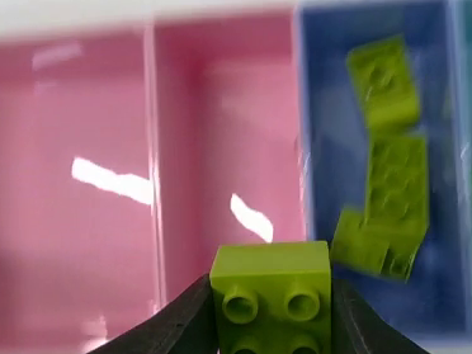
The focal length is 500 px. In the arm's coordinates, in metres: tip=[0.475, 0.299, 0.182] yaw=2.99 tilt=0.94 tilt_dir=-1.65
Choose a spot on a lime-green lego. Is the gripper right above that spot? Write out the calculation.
Lime-green lego: pixel (273, 286)
Spot straight below the gripper: (274, 288)
Error right in the picture: about 0.004 m
Error up in the picture: about 0.002 m
Picture right, in the arm's axes = (cos(yaw), sin(yaw)) = (cos(2.99), sin(2.99)) = (-0.989, 0.151)
Picture up, in the arm's axes = (-sin(yaw), cos(yaw)) = (-0.151, -0.989)
Move = error right * picture right + error up * picture up = 0.004 * (-0.989, 0.151) + 0.002 * (-0.151, -0.989) = (-0.004, -0.001) m
Goal = tip + move = (0.475, 0.299) + (-0.004, -0.001) = (0.471, 0.298) m
Length of the move = sqrt((-0.004)^2 + (-0.001)^2) = 0.004 m
Lined up (within 0.02 m)? 0.004 < 0.02, so yes
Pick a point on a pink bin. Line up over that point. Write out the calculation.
Pink bin: pixel (70, 177)
Spot straight below the gripper: (274, 288)
Error right in the picture: about -0.157 m
Error up in the picture: about 0.061 m
Picture right, in the arm's axes = (cos(yaw), sin(yaw)) = (cos(2.99), sin(2.99)) = (-0.989, 0.151)
Picture up, in the arm's axes = (-sin(yaw), cos(yaw)) = (-0.151, -0.989)
Move = error right * picture right + error up * picture up = -0.157 * (-0.989, 0.151) + 0.061 * (-0.151, -0.989) = (0.146, -0.084) m
Goal = tip + move = (0.475, 0.299) + (0.146, -0.084) = (0.621, 0.215) m
Length of the move = sqrt(0.146^2 + (-0.084)^2) = 0.168 m
Lined up before moving (within 0.02 m)? 0.168 >= 0.02, so no
